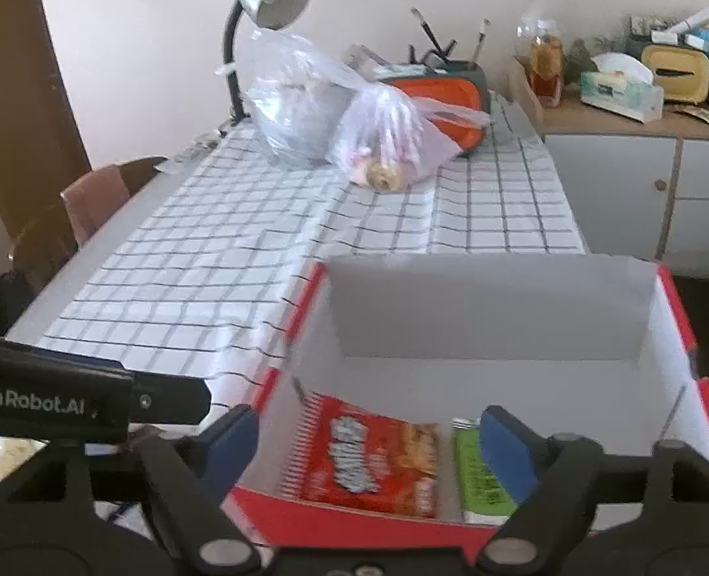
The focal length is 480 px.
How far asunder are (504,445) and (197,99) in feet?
4.28

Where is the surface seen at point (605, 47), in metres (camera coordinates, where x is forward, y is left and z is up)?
(0.897, -0.564, 0.553)

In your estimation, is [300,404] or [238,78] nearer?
[300,404]

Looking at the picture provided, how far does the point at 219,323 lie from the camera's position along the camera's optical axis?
522mm

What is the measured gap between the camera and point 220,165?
3.074ft

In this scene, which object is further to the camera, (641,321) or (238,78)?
(238,78)

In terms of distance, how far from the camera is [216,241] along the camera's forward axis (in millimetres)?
678

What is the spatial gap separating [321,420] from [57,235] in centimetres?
88.1

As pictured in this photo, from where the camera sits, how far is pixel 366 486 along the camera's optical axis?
0.29m

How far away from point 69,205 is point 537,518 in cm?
111.3

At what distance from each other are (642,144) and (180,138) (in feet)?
3.80

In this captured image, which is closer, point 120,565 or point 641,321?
point 120,565

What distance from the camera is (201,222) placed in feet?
2.44

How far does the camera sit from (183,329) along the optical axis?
526mm

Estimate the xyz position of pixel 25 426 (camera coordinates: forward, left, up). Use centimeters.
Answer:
(9.1, 7.7, -3.2)

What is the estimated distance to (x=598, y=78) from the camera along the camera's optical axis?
0.82 meters

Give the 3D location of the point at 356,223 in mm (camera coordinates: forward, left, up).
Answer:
(644, -2, 86)

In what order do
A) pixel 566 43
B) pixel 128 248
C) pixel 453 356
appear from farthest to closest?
pixel 566 43 → pixel 128 248 → pixel 453 356

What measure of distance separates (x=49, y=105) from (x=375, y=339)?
2.75m

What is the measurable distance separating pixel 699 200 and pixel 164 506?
1.07 meters

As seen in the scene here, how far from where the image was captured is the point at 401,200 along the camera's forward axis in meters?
0.69

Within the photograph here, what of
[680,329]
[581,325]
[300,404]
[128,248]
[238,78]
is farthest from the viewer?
[238,78]

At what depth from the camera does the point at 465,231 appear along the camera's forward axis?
597 mm
